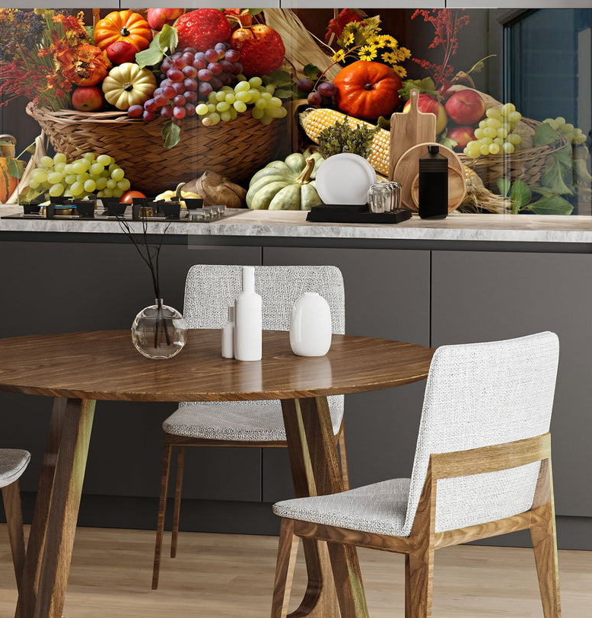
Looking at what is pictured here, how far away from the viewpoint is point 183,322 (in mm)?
4850

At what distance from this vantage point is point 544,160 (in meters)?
7.26

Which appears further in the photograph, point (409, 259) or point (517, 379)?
point (409, 259)

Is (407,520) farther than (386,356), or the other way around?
(386,356)

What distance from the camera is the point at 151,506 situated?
271 inches

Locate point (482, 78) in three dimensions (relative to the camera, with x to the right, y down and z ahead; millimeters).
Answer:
(656, -809, 7368)

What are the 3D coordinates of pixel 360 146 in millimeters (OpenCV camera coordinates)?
(227, -574, 7409)

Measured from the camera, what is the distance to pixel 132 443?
6.76 metres

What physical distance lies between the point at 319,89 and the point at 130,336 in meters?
2.32

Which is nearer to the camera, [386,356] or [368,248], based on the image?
[386,356]

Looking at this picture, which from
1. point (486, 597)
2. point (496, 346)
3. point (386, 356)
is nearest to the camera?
point (496, 346)

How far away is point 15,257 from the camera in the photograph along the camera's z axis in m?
6.76

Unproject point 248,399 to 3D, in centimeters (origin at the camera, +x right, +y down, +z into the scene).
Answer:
(-9, 18, 412)

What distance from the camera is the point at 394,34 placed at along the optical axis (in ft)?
24.5

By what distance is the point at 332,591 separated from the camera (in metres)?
5.33

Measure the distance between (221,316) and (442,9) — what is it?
173 centimetres

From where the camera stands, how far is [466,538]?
4177 millimetres

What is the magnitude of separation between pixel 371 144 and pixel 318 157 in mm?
196

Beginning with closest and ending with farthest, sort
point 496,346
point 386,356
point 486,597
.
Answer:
point 496,346
point 386,356
point 486,597

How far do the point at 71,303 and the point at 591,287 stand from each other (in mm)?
1670

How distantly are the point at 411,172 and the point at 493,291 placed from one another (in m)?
0.97

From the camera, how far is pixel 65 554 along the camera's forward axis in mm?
4567

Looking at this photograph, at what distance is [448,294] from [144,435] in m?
1.10
